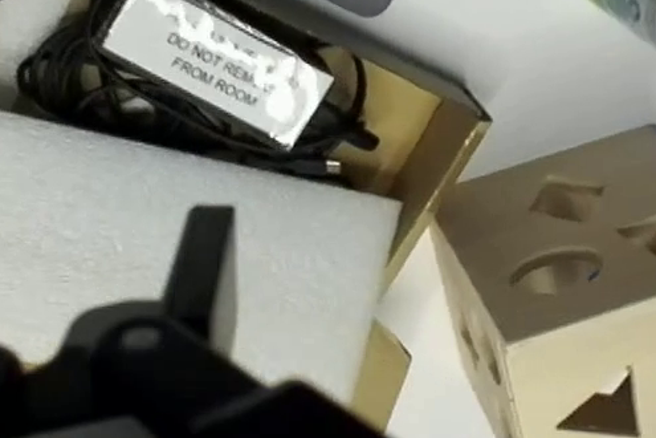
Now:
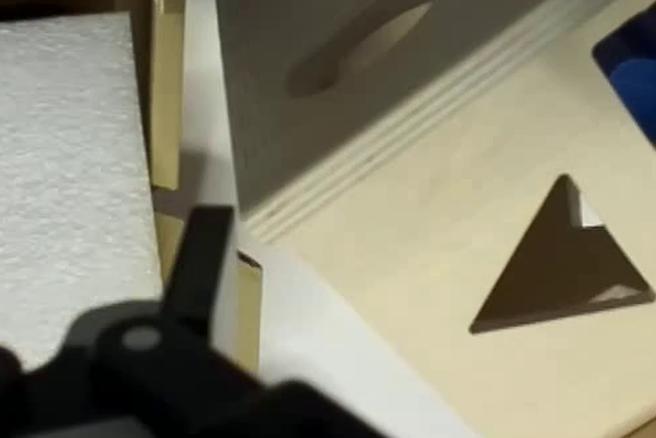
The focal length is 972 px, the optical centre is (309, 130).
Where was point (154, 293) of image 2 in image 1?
[357, 361]
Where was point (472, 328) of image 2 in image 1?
[557, 426]
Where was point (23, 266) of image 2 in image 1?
[302, 324]
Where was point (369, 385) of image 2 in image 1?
out of view
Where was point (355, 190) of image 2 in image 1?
[551, 346]
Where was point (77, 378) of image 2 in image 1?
on the gripper
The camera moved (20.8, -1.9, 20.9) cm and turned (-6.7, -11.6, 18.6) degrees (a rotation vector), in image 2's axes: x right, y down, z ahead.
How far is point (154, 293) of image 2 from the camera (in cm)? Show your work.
Match in image 1: (357, 361)
Lens distortion: small
With the camera's turn undone = (357, 361) rotated by (6.7, 11.6, -18.6) degrees = (608, 192)
Disparity in x = 608 - 154 = 454 px
Pixels from centre = 608 - 309 = 299 px
Depth = (focal length · move right - pixels from centre · move ahead) / disparity = (972 · 20.8 - 299 · 20.9) / 454 = (20217.6 - 6249.1) / 454 = 13968.5 / 454 = 30.8 cm
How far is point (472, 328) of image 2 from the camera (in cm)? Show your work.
Match in image 1: (557, 426)
Lens distortion: small
With the camera's turn undone = (557, 426) rotated by (6.7, 11.6, -18.6) degrees = (840, 195)
Disparity in x = 840 - 472 = 368 px
Pixels from centre = 840 - 309 = 531 px
Depth = (focal length · move right - pixels from centre · move ahead) / disparity = (972 · 20.8 - 531 · 20.9) / 368 = (20217.6 - 11097.9) / 368 = 9119.7 / 368 = 24.8 cm
